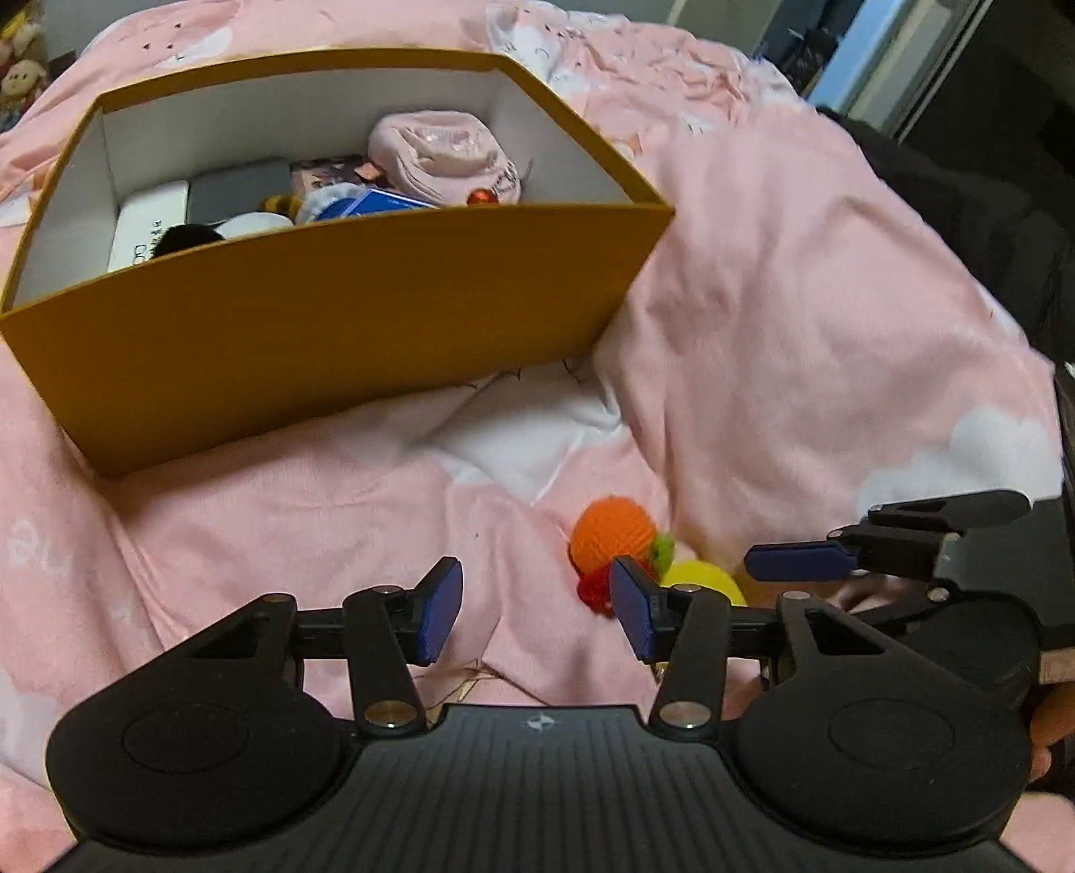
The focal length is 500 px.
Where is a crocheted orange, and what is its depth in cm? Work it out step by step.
Location: (613, 526)
Endpoints: (569, 542), (653, 522)
Span in the image = √((653 - 569)² + (542 - 522)²) = 86 px
True span ≈ 3.9 cm
Distance = focal length × true span / span in the image = 500 × 3.9 / 86 = 22.7 cm
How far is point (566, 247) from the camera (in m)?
0.21
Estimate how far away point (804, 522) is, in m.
0.22
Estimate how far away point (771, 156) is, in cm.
26.1
